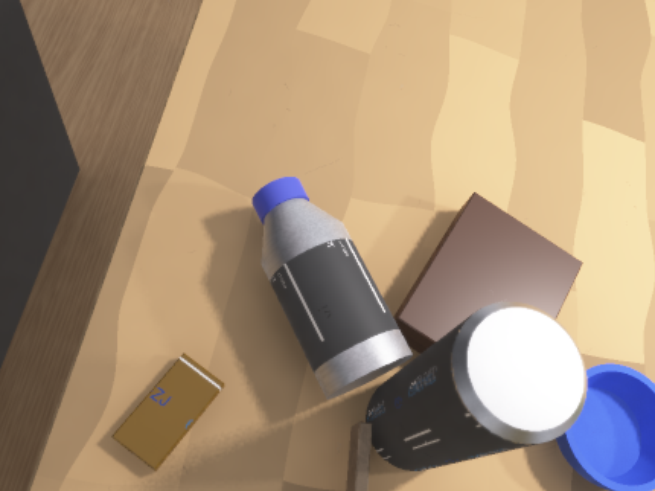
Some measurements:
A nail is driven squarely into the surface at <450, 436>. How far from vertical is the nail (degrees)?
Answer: 90°
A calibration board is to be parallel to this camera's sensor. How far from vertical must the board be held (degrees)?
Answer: 63°
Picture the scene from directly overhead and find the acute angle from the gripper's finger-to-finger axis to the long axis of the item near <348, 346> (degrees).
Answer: 63°
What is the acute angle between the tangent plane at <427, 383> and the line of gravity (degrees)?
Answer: 0°
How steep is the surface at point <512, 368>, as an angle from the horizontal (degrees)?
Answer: 0°
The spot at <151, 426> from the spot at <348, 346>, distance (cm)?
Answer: 10.7 cm
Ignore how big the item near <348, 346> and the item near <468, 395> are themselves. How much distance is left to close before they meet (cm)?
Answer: 0.4 cm
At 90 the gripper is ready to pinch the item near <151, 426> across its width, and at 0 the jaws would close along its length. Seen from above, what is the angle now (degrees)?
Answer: 55°
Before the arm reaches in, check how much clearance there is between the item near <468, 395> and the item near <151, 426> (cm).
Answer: 7.9 cm
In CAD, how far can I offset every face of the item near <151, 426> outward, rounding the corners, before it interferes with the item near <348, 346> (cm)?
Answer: 4.5 cm
